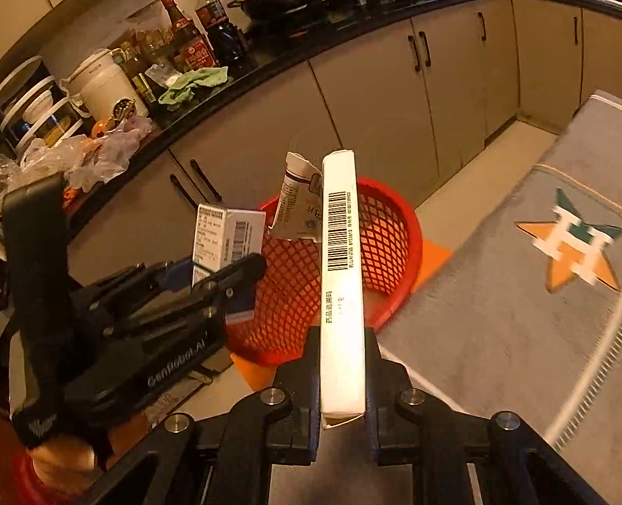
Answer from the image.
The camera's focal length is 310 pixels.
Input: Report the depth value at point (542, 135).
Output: 119.4 cm.
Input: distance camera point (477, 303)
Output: 19.1 cm.
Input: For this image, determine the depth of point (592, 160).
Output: 21.6 cm.
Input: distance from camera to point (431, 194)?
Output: 122.8 cm.
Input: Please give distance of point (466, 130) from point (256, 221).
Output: 127.1 cm.
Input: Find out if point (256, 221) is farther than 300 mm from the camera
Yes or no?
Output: No.
